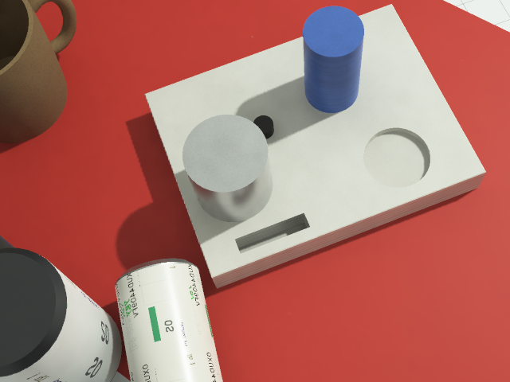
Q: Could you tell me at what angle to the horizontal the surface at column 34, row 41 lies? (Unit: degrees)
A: 90°
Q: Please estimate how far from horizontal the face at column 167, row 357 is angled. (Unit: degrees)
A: 3°
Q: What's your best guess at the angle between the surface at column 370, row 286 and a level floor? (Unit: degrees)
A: 0°
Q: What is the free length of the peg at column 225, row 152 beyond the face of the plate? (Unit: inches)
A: 2.0 inches
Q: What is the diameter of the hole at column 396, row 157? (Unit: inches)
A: 1.7 inches
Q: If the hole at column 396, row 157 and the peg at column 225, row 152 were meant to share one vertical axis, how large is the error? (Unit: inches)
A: 4.3 inches
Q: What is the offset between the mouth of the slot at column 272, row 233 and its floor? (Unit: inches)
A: 0.7 inches
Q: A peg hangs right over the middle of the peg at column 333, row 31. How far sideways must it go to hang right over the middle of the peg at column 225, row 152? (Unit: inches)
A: 3.8 inches
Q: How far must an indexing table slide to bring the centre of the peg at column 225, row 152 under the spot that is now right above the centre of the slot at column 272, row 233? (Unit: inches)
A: 1.7 inches
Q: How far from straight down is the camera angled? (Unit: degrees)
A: 23°
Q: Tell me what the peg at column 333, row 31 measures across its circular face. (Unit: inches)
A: 1.5 inches
